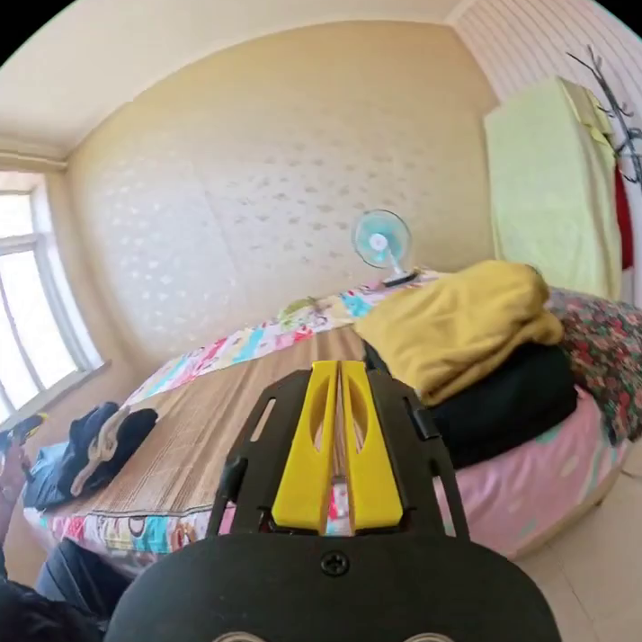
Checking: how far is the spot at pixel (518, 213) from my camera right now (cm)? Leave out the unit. 166.0
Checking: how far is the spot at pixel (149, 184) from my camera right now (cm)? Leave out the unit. 186.1
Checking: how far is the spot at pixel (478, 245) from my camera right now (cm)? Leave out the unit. 204.8
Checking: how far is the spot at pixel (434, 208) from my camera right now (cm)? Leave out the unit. 197.0
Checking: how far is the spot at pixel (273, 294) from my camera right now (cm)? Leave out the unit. 213.3
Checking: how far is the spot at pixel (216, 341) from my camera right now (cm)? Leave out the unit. 219.7
